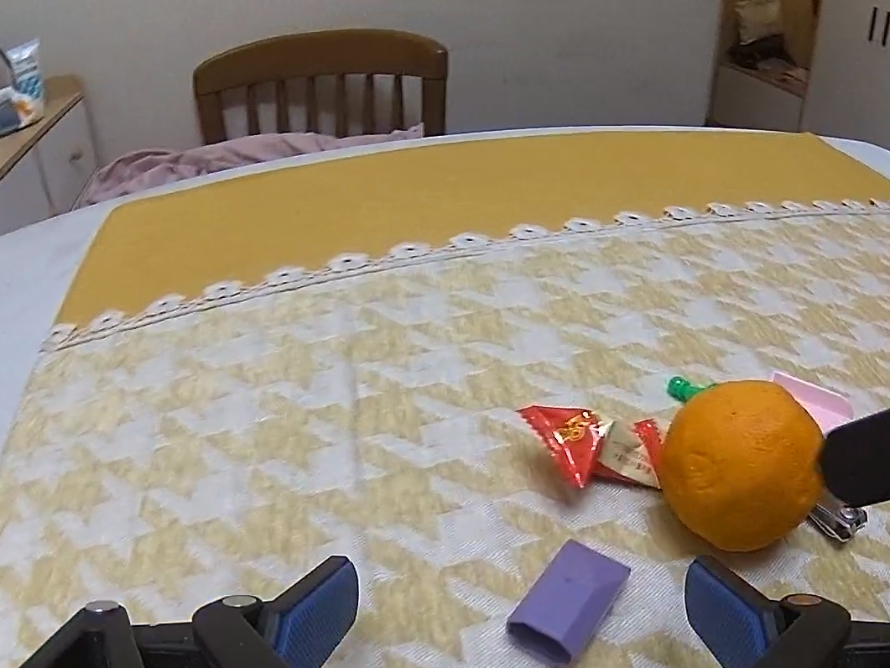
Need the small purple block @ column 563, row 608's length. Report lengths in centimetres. ~4 cm.
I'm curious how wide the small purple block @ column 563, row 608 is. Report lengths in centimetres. ~2 cm.
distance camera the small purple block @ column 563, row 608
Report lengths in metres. ~0.16 m.
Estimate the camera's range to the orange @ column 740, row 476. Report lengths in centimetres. ~17 cm.
